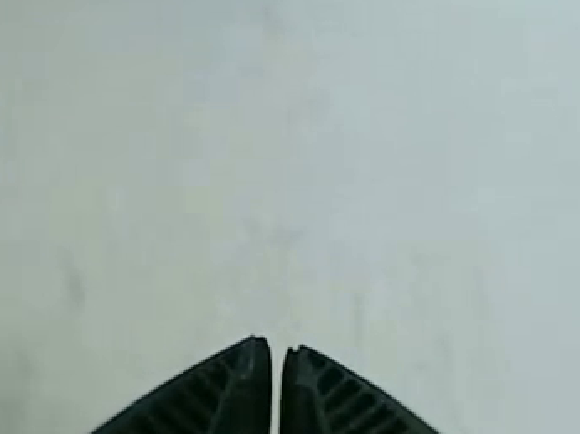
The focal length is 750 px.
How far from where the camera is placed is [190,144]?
0.31 m

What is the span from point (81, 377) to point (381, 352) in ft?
0.34

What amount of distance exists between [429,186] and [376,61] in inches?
2.90

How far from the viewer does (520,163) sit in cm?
32.9

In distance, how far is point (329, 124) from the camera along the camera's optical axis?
327 mm

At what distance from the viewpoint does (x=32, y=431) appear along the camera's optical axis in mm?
236

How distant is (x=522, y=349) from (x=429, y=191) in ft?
0.25

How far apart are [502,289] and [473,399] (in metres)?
0.05

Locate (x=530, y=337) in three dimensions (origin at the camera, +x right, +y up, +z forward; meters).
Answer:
(0.090, -0.045, 0.278)

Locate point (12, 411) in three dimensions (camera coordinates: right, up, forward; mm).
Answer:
(-87, -61, 238)

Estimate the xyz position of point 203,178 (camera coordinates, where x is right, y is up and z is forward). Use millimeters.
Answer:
(-34, 15, 301)

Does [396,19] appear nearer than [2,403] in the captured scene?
No

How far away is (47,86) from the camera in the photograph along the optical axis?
31.7 cm

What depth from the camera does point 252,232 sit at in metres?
0.29

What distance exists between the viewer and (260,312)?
27.0cm

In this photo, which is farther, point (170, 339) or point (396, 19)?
point (396, 19)

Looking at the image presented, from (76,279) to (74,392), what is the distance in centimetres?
4.3

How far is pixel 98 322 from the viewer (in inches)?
10.22

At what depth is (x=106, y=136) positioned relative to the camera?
1.005 feet

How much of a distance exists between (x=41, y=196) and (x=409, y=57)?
0.589ft
